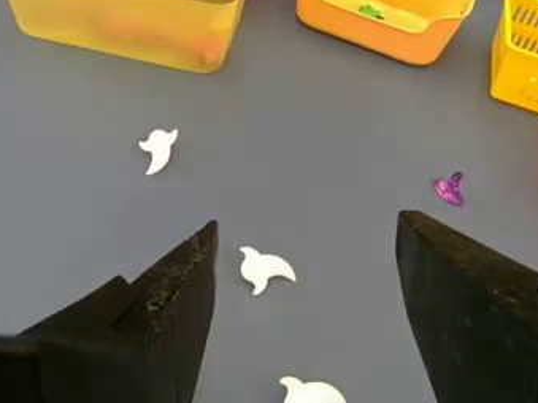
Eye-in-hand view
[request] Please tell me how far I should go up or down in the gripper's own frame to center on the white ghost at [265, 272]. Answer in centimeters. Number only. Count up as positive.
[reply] -10
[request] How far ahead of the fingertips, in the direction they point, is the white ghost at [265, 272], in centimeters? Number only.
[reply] 14
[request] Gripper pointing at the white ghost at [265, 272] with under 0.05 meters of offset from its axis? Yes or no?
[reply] No
